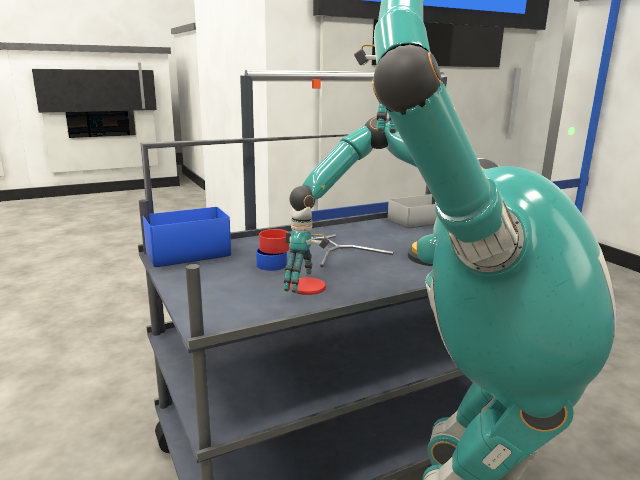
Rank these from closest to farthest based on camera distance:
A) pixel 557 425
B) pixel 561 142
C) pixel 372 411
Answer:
pixel 557 425
pixel 372 411
pixel 561 142

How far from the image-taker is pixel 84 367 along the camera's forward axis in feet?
8.32

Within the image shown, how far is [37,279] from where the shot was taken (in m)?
3.56

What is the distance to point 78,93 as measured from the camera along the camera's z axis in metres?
5.51

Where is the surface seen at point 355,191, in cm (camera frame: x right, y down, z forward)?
(25.2, -34.4, 361.7)

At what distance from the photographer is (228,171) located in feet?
13.37

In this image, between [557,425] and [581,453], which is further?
[581,453]

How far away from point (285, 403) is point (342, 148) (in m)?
0.76

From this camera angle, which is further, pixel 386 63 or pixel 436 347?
pixel 436 347

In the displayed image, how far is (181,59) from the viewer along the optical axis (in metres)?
6.37

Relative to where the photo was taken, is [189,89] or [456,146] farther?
[189,89]

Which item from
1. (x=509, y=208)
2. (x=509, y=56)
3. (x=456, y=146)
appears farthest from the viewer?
(x=509, y=56)

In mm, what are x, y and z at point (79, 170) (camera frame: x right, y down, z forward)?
(-2721, -786, 5771)

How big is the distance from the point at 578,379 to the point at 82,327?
8.794 ft

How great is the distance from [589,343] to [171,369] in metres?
1.23

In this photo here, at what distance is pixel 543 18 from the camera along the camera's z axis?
3.90 meters

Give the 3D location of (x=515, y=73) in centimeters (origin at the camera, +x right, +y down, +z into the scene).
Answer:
(150.9, -128.5, 393.6)

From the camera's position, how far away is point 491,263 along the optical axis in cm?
93.3

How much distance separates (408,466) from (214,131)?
3303 mm

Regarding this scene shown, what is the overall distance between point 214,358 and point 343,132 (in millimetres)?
2113

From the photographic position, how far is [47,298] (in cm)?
327.3

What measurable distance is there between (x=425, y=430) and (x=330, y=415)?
59.8 cm

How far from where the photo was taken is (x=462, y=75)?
12.309 ft
